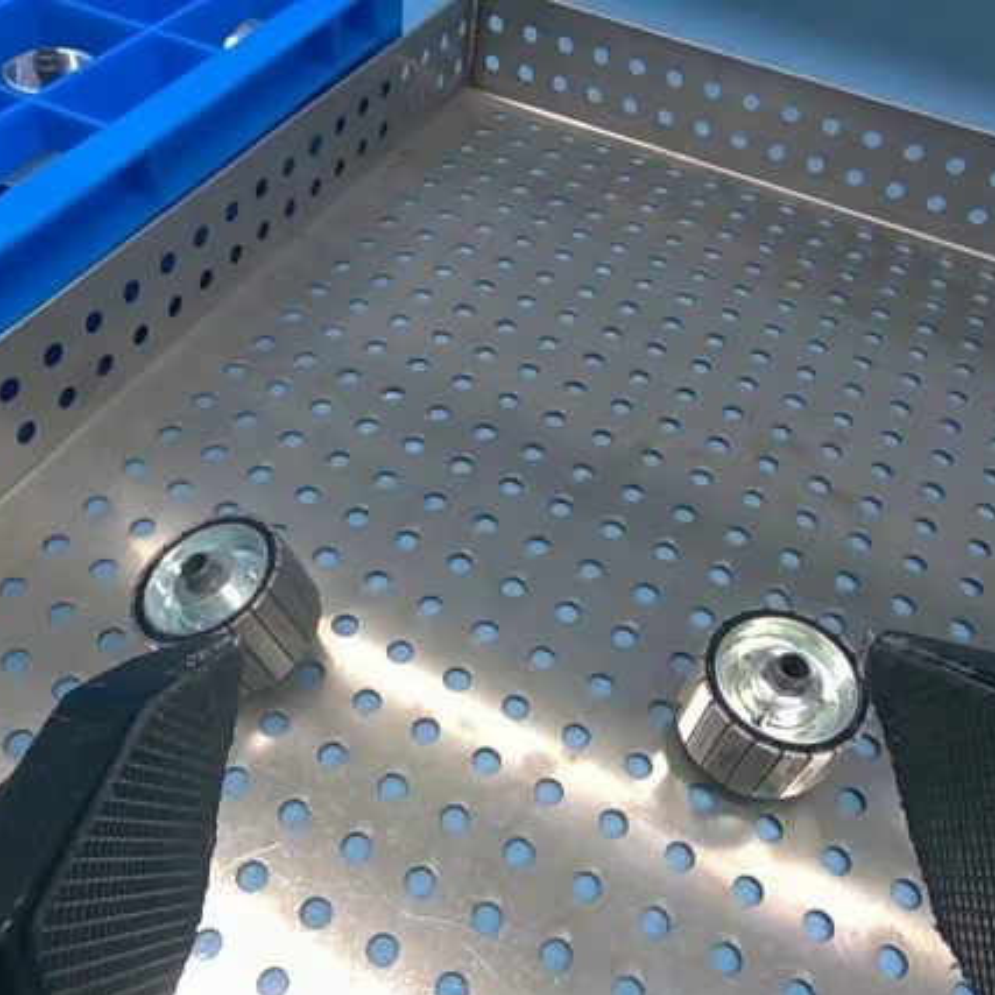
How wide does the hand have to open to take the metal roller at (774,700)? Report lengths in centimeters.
Approximately 3.2 cm.
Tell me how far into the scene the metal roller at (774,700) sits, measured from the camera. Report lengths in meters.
Approximately 0.201 m.
